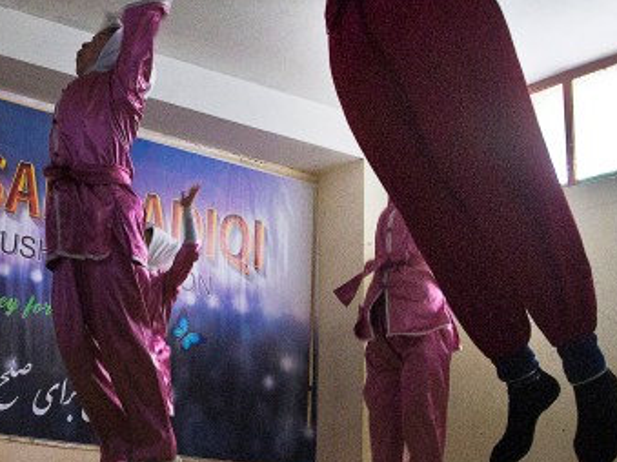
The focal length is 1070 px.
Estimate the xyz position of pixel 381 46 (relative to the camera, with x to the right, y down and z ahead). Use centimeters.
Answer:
(13, -35, 199)

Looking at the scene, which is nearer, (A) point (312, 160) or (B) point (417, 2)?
(B) point (417, 2)

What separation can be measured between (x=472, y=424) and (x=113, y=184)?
13.6ft

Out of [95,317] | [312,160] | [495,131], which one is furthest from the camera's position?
[312,160]

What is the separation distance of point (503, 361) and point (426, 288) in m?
2.33

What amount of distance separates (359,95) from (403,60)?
0.39ft

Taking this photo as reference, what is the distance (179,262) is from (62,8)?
2004 mm

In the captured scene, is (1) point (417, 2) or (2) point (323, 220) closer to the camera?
(1) point (417, 2)

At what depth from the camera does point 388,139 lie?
2.02 meters

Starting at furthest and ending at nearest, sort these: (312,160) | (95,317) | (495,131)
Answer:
(312,160) → (95,317) → (495,131)

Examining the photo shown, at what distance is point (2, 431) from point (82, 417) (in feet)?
1.67

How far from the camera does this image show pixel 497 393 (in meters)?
6.86

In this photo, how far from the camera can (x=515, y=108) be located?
1.89m

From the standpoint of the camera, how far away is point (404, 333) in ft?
14.2

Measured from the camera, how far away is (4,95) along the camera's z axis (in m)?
6.76

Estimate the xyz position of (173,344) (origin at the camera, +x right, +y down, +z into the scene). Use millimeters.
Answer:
(-894, 749, 7055)

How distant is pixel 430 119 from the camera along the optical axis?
1.94 m

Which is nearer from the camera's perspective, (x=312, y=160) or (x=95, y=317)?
(x=95, y=317)

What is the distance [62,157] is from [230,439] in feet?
13.2

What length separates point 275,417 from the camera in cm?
750

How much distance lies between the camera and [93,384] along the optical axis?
3424 millimetres

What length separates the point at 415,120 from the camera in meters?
1.98

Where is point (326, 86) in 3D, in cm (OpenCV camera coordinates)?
(12, -102, 750)
